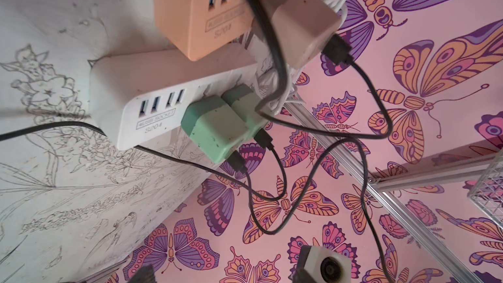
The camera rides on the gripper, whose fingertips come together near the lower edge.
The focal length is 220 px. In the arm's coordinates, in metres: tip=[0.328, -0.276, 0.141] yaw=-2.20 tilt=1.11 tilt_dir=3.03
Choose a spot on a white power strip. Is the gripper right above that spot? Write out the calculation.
White power strip: at (131, 100)
Spot straight below the gripper: (52, 78)
Gap right in the picture ≈ 0.023 m
Gap up in the picture ≈ -0.011 m
Picture right, in the arm's axes = (cos(yaw), sin(yaw)) = (cos(-2.20), sin(-2.20)) = (-0.589, -0.808)
Picture up, in the arm's axes = (-sin(yaw), cos(yaw)) = (0.808, -0.589)
Move = gap right × picture right + gap up × picture up = 0.023 × (-0.589, -0.808) + (-0.011) × (0.808, -0.589) = (-0.022, -0.012) m
New position = tip + move = (0.328, -0.276) + (-0.022, -0.012) = (0.306, -0.288) m
Distance to move = √((-0.022)² + (-0.012)²) = 0.025 m
Lined up (within 0.02 m)? 0.025 ≥ 0.02, so no
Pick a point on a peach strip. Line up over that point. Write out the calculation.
Peach strip: at (193, 15)
Spot straight below the gripper: (52, 78)
Gap right in the picture ≈ 0.072 m
Gap up in the picture ≈ 0.009 m
Picture right, in the arm's axes = (cos(yaw), sin(yaw)) = (cos(-2.20), sin(-2.20)) = (-0.589, -0.808)
Picture up, in the arm's axes = (-sin(yaw), cos(yaw)) = (0.808, -0.589)
Move = gap right × picture right + gap up × picture up = 0.072 × (-0.589, -0.808) + 0.009 × (0.808, -0.589) = (-0.035, -0.063) m
New position = tip + move = (0.328, -0.276) + (-0.035, -0.063) = (0.293, -0.339) m
Distance to move = √((-0.035)² + (-0.063)²) = 0.072 m
Lined up before the move (within 0.02 m)? 0.072 ≥ 0.02, so no
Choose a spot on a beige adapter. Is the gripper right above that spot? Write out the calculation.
Beige adapter: at (297, 22)
Spot straight below the gripper: (52, 78)
Gap right in the picture ≈ 0.128 m
Gap up in the picture ≈ -0.014 m (measured in the arm's xy plane; from this camera angle, the point appears above the landing spot)
Picture right, in the arm's axes = (cos(yaw), sin(yaw)) = (cos(-2.20), sin(-2.20)) = (-0.589, -0.808)
Picture up, in the arm's axes = (-sin(yaw), cos(yaw)) = (0.808, -0.589)
Move = gap right × picture right + gap up × picture up = 0.128 × (-0.589, -0.808) + (-0.014) × (0.808, -0.589) = (-0.087, -0.095) m
New position = tip + move = (0.328, -0.276) + (-0.087, -0.095) = (0.241, -0.371) m
Distance to move = √((-0.087)² + (-0.095)²) = 0.129 m
Lined up (within 0.02 m)? 0.129 ≥ 0.02, so no
